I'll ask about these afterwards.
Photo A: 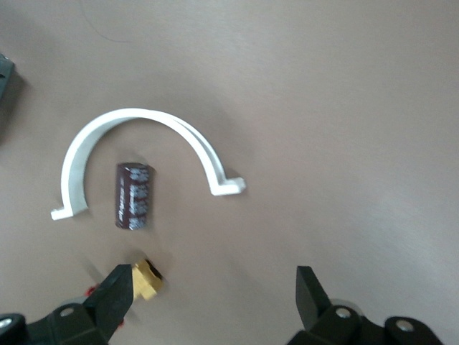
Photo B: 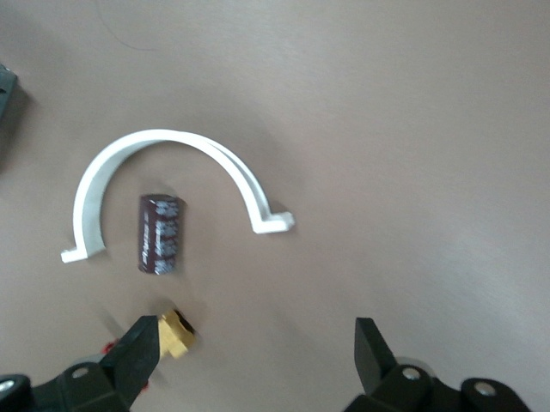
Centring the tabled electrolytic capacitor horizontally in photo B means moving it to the right.
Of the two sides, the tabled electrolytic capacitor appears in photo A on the left.
